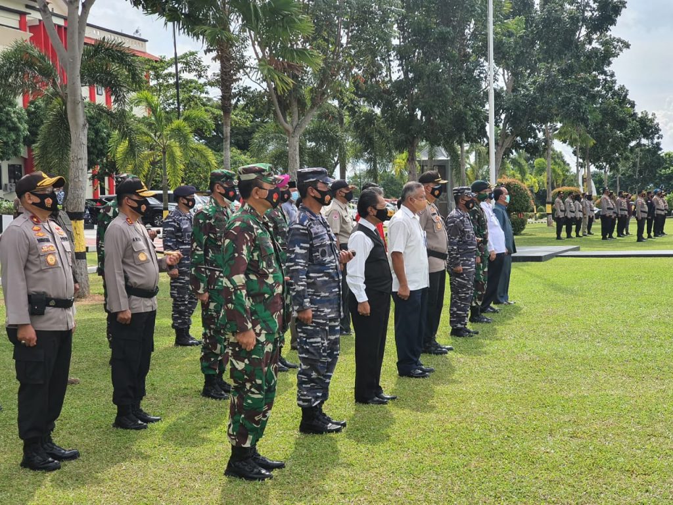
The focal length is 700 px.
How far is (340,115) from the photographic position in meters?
33.1

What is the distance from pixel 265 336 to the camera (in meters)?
4.27

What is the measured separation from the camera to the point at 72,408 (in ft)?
19.2

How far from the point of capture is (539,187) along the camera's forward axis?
237ft

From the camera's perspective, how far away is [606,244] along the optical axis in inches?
939

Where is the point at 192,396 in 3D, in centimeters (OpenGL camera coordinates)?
(-128, -129, -622)

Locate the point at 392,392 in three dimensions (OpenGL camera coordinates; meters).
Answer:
(0.50, -1.25, -6.24)

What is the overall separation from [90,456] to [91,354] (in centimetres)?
341

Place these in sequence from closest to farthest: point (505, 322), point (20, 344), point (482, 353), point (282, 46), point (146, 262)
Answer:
point (20, 344) → point (146, 262) → point (482, 353) → point (505, 322) → point (282, 46)

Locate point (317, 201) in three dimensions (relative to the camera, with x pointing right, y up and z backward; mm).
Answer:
(-143, 377, -5160)

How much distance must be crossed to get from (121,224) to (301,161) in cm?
2689

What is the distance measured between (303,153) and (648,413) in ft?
89.4

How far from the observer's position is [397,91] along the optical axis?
2756 cm

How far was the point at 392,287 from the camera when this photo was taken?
21.8ft

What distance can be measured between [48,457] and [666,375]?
207 inches

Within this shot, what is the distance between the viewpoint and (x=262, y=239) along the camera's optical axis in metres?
4.28

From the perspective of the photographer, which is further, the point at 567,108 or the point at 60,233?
the point at 567,108

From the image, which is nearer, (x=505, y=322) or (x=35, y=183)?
(x=35, y=183)

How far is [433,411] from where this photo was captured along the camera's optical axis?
5602mm

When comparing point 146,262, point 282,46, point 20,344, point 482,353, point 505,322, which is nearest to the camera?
point 20,344

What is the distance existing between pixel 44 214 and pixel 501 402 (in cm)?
381

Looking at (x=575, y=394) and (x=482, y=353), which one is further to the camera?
(x=482, y=353)

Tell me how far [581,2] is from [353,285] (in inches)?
1084
